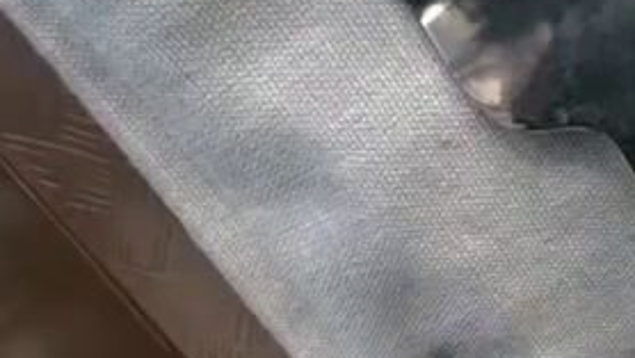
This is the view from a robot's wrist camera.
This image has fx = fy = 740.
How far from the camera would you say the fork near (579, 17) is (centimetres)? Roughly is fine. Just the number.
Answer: 8
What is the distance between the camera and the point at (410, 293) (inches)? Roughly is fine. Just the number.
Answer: 4
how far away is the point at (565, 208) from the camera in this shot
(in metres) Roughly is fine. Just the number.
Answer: 0.09
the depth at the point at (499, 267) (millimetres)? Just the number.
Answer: 96
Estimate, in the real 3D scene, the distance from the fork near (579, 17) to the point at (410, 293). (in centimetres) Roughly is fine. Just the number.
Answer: 4
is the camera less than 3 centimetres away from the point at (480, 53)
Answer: No.
